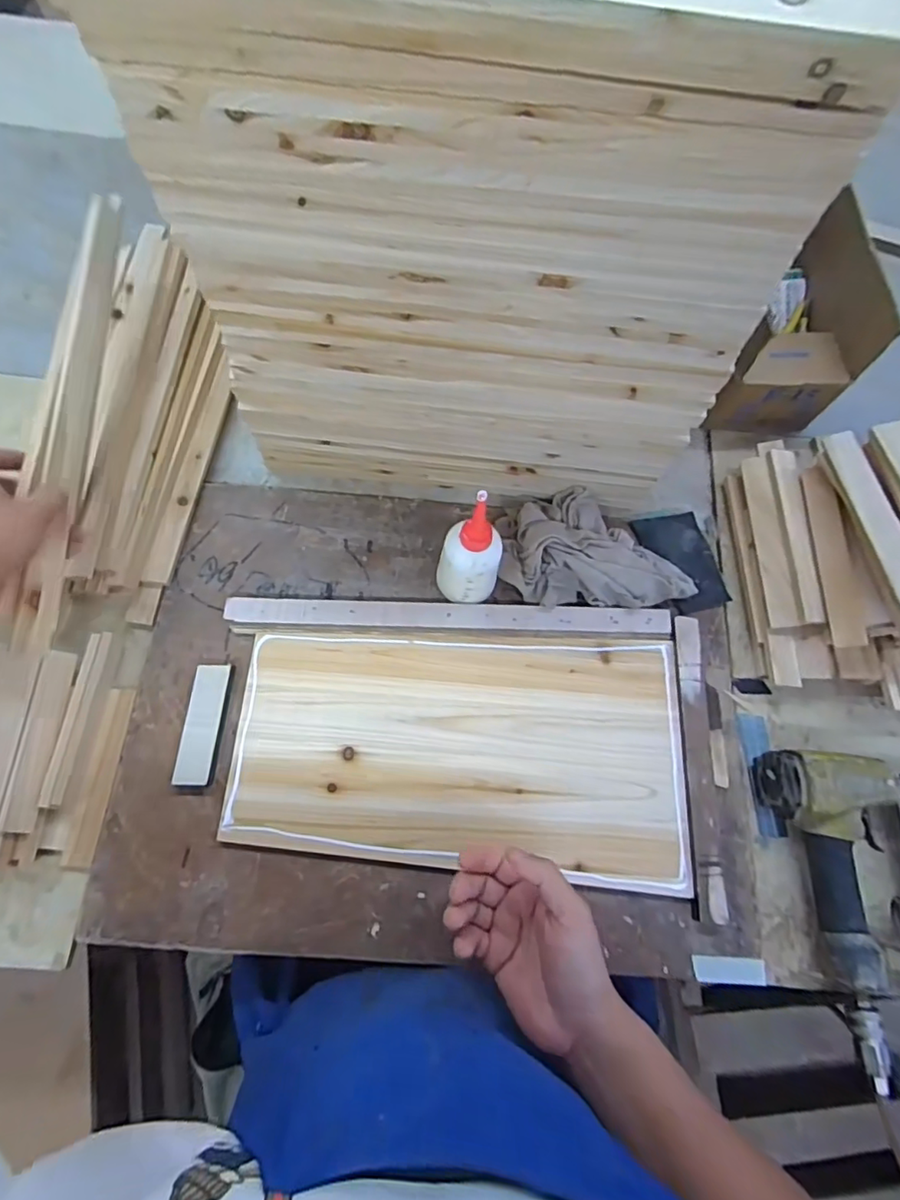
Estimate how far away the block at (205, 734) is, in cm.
53.4
